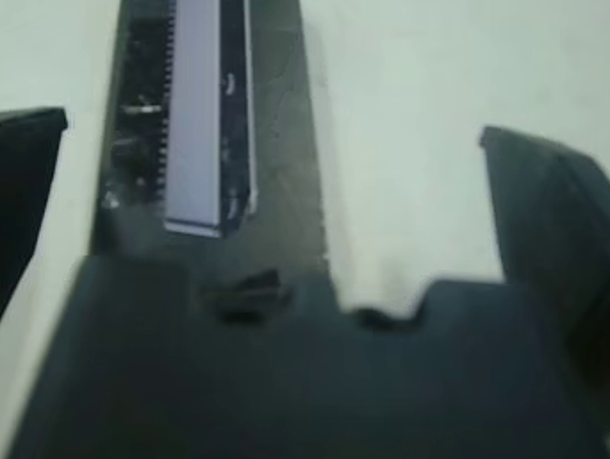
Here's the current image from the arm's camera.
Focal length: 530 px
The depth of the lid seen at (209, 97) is 13.5 centimeters.
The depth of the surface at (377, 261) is 14.8 centimeters.
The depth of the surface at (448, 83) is 17.8 centimeters.
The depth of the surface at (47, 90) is 15.6 centimeters.
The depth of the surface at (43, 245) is 13.7 centimeters.
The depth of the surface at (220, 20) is 14.6 centimeters.
